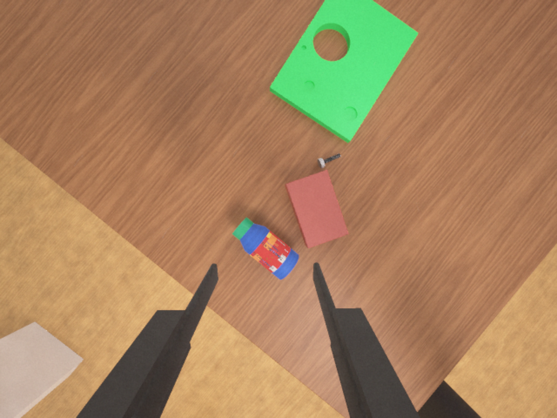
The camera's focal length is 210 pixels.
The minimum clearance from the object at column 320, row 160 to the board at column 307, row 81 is 0.02 metres.
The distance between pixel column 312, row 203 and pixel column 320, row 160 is 0.06 metres.
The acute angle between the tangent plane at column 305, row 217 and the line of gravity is 90 deg.
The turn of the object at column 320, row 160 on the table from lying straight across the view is 23 deg.
